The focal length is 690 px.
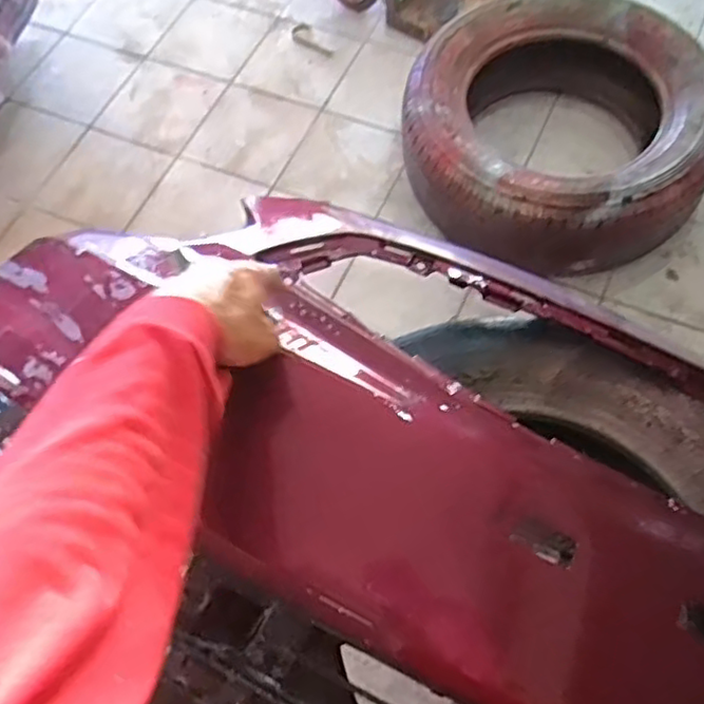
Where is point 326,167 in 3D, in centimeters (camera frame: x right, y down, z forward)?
(-6.5, -47.9, 181.3)

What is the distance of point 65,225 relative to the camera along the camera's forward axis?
179.0cm

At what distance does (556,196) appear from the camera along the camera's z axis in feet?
4.566

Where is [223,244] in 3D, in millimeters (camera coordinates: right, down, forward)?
(-128, -107, 697)

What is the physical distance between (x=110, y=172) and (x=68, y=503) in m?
1.722

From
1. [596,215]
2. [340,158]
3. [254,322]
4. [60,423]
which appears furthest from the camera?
[340,158]

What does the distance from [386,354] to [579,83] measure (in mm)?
1403

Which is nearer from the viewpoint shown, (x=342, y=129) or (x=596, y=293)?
(x=596, y=293)

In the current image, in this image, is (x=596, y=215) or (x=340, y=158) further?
(x=340, y=158)

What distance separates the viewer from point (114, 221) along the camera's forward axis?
1.829 meters

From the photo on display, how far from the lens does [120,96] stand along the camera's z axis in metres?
1.970

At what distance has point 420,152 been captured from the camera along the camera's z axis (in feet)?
5.085

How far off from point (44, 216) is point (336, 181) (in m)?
0.759

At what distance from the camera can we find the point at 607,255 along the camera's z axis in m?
1.500

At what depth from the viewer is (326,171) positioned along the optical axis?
1.813 metres

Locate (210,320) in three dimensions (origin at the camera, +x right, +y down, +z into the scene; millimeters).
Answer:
(-90, -20, 442)

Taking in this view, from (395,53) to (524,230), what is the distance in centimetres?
78.8

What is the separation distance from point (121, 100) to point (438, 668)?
6.143 feet

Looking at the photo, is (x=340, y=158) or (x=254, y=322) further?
(x=340, y=158)

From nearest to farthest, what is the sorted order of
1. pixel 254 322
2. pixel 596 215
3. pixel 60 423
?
pixel 60 423 < pixel 254 322 < pixel 596 215

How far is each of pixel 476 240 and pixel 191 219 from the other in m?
0.734

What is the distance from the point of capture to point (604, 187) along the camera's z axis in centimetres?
138.1

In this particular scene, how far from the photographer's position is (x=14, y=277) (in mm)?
732
